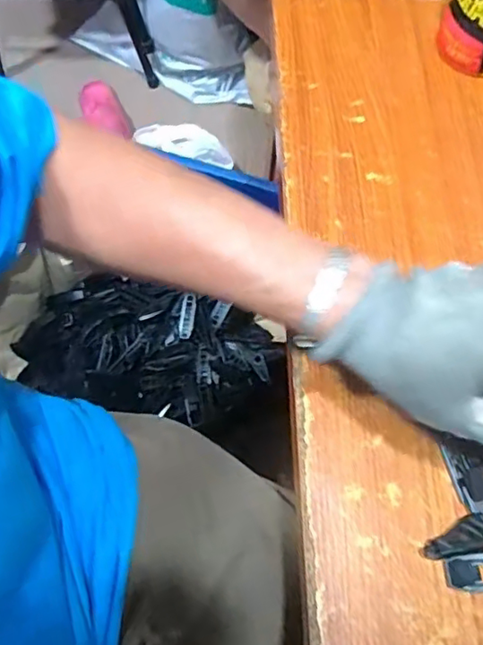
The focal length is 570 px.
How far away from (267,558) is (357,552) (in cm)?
10.7

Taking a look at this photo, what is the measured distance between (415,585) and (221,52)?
107.4cm

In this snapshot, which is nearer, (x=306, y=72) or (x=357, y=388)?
(x=357, y=388)

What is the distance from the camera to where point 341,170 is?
1.448 ft

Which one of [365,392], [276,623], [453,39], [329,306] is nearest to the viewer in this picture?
[329,306]

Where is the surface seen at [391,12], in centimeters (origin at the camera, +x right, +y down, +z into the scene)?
(13.2, -27.6, 51.2)

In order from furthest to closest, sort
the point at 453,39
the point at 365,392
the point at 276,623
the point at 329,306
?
1. the point at 453,39
2. the point at 276,623
3. the point at 365,392
4. the point at 329,306

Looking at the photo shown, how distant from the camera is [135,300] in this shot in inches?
35.31

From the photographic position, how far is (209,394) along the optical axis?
848 mm

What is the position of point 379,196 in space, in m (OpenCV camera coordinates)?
(0.103, -0.095, 0.434)

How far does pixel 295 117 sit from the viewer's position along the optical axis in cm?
46.0

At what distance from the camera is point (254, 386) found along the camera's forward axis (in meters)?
0.861

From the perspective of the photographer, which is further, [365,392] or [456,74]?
[456,74]

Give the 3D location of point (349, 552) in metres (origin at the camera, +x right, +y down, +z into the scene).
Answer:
(0.061, 0.130, 0.331)

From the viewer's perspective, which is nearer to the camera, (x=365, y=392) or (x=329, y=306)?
(x=329, y=306)

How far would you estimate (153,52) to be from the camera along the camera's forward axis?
1.183m

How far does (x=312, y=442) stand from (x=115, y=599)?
17.1cm

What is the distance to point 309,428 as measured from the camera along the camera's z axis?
360mm

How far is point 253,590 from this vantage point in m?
0.418

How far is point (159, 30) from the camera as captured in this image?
1.125 m

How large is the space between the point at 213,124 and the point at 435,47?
2.871 feet

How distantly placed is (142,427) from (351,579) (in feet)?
0.682

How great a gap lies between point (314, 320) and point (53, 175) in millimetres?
157
